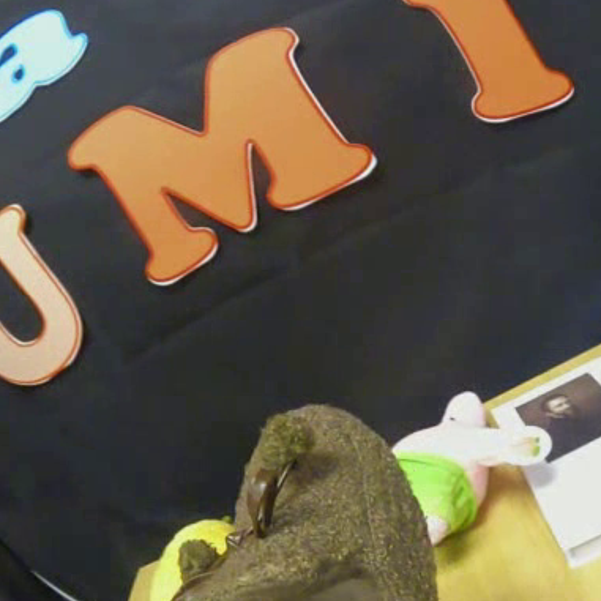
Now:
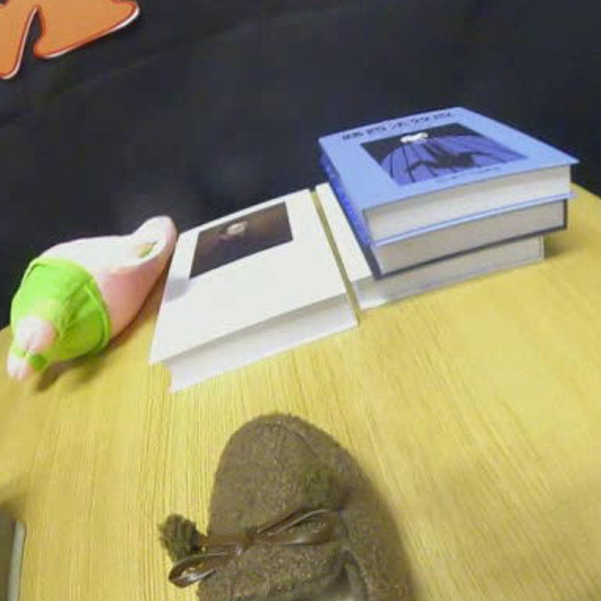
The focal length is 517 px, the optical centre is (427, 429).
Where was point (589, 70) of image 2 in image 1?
out of view
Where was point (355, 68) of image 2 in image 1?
[593, 222]
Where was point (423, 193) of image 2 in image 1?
out of view
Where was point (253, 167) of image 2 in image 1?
[521, 326]
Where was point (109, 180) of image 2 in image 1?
[383, 345]
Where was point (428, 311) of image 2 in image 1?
out of view
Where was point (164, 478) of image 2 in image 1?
out of view
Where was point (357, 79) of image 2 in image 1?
[597, 233]
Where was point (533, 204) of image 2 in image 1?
out of view
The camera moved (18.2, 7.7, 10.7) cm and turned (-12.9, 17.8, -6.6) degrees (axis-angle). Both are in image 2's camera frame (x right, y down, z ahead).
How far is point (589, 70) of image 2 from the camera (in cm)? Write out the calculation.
Same point in image 1: out of view, so can't triangulate
Depth ≈ 56.5 cm
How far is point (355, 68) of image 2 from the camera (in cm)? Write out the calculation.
Same point in image 1: (593, 222)
Lens distortion: too large to triangulate
Depth ≈ 52.4 cm
